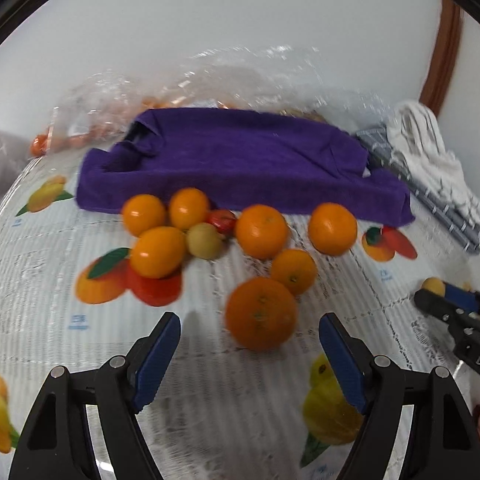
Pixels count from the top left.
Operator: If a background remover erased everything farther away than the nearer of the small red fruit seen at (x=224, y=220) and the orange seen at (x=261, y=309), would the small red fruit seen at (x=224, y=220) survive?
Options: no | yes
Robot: no
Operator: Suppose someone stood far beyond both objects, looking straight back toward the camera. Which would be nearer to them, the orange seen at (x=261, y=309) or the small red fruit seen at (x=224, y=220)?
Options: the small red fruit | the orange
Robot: the small red fruit
